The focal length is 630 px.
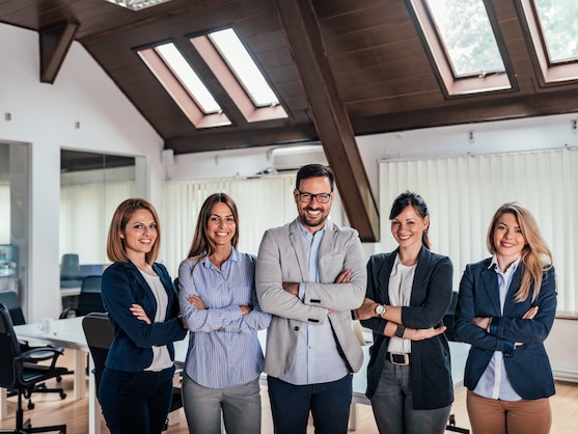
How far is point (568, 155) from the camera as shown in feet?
18.8

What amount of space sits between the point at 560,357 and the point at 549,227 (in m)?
1.22

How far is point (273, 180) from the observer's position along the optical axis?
7820 mm

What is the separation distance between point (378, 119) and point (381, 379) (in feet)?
15.8

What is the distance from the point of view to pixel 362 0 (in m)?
5.68

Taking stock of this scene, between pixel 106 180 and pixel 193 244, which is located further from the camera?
pixel 106 180

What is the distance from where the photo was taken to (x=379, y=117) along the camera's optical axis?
6930 millimetres

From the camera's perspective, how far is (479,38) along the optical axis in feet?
19.4

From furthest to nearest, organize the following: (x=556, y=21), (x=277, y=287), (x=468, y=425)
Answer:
(x=556, y=21), (x=468, y=425), (x=277, y=287)

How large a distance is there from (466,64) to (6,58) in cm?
489

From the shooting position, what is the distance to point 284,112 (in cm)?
753

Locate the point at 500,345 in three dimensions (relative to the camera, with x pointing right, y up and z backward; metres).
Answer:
(0.84, -0.51, -2.50)

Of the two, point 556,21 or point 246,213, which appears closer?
point 556,21

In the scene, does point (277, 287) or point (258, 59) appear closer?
point (277, 287)

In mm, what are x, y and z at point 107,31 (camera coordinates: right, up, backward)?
(-2082, 2124, -7225)

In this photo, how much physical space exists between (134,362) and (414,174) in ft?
15.3

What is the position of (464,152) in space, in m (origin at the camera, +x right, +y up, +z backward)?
(1.77, 0.66, -6.37)

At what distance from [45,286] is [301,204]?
5618mm

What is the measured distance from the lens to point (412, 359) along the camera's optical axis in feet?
8.01

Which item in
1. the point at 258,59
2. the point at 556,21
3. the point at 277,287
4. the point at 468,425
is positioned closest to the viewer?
the point at 277,287

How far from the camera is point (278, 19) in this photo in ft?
20.3

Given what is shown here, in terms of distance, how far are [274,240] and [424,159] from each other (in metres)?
4.33

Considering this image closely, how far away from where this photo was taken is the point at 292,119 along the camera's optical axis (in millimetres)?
7438
